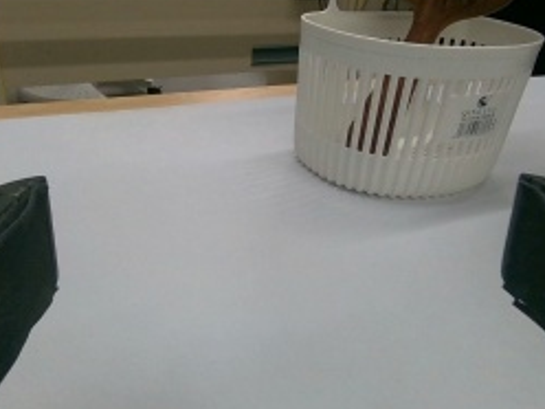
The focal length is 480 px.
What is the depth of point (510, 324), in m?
0.21
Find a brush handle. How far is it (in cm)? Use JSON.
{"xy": [401, 86], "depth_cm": 27.4}
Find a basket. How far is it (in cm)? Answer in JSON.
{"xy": [445, 135], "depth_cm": 28.5}
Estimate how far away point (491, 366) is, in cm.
19.1
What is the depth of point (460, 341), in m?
0.20
